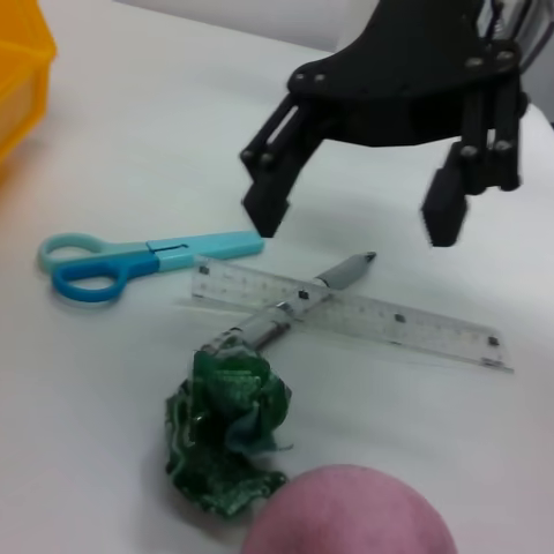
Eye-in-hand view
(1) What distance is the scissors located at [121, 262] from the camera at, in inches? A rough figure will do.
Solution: Its depth is about 13 inches.
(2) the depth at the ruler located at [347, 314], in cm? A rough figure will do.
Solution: The ruler located at [347, 314] sits about 35 centimetres away.
